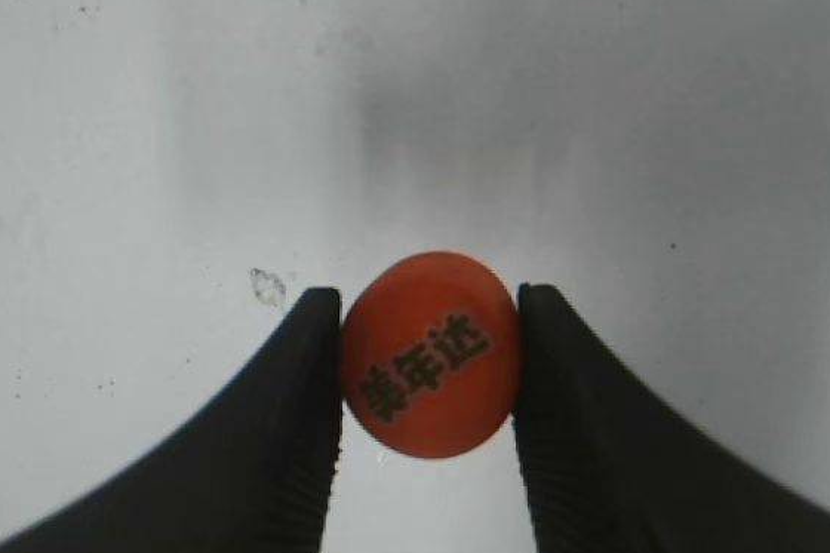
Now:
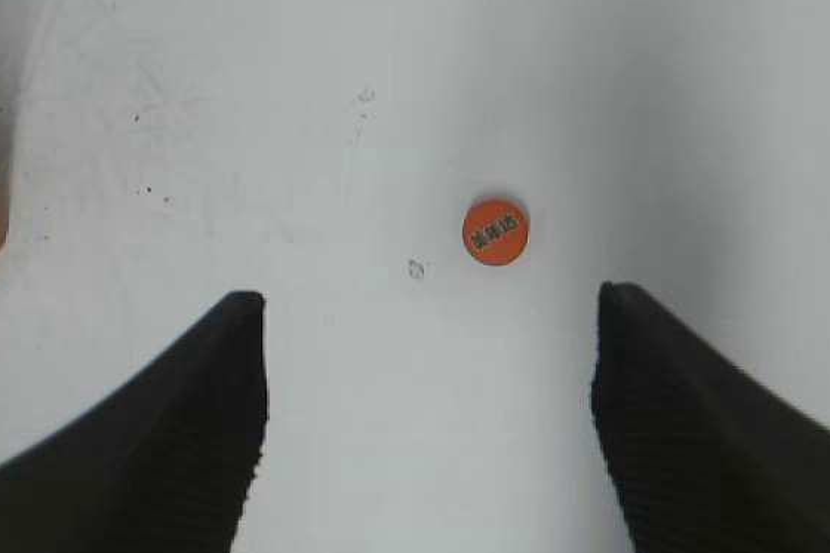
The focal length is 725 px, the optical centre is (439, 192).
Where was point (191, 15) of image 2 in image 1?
out of view
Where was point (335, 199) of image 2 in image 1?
[73, 145]
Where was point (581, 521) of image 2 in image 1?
out of view
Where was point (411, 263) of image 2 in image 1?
[257, 274]
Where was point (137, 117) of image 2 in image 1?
out of view
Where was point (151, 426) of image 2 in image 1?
on the gripper
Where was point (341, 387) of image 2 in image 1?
hidden
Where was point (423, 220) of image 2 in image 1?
[273, 187]
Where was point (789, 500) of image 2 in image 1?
on the gripper
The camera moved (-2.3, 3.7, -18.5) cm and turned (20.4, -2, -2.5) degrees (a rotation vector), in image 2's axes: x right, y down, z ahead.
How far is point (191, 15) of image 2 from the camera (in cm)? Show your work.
In image 1: out of view, so can't triangulate
Depth by eye: about 34.4 cm
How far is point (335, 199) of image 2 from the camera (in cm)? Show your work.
In image 1: (73, 145)
Lens distortion: small
With the camera's turn undone = (73, 145) rotated by (-20.4, 2, 2.5) degrees = (88, 392)
Parallax in x = 88 - 335 = -247 px
Pixels from centre = 88 - 439 = -351 px
Depth = (focal length * move right - pixels from centre * move ahead) / parallax = (725 * (-2.3) - (-351) * (-18.5)) / (-247) = (-1667.5 - 6493.5) / (-247) = -8161 / (-247) = 33.0 cm
